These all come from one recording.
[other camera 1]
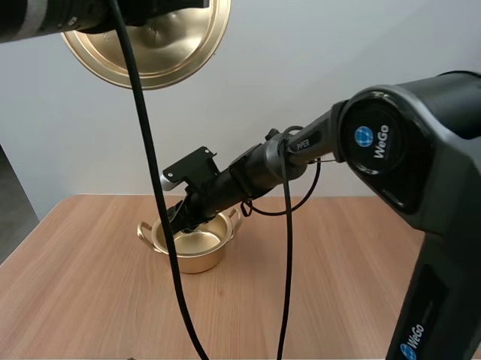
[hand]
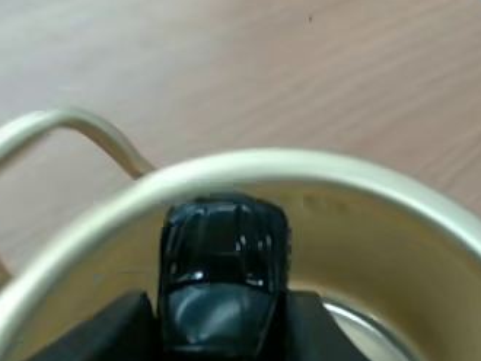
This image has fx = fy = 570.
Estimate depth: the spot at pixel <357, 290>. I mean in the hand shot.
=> 20.1 centimeters.
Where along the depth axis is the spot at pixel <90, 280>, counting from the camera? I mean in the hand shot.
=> 15.7 centimeters.
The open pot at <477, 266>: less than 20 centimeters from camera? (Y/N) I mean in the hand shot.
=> Y.
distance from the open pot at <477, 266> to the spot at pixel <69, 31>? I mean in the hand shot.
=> 23.8 centimeters.
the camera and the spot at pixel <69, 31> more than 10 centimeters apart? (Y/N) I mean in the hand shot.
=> Y.
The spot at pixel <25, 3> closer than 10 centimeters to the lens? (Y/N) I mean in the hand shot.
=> N.
